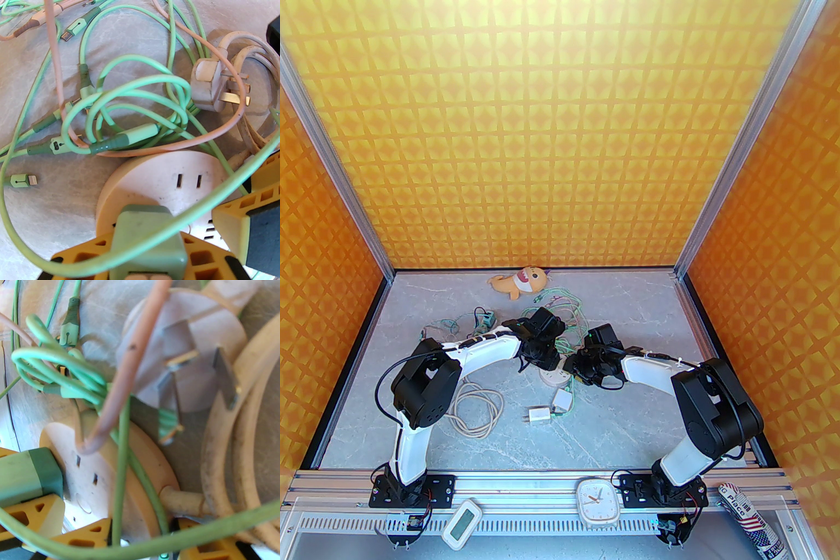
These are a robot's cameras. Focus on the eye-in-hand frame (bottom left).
Where's the plug at (21, 473) relative to you, gripper frame, all three ways?
=> 6.4 cm to the left; 2.1 cm up; 0.7 cm forward
